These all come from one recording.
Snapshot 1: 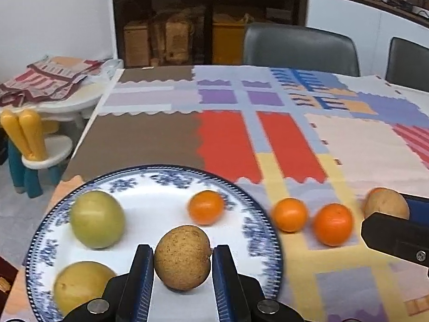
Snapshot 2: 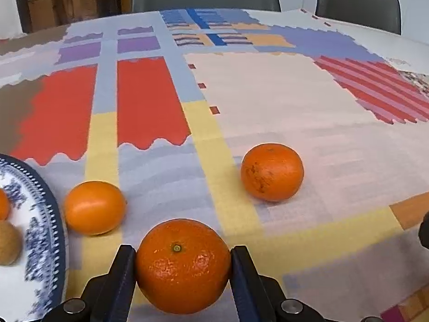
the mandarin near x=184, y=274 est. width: 3.6 cm.
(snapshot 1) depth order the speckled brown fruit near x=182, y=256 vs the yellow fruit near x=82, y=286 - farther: The yellow fruit.
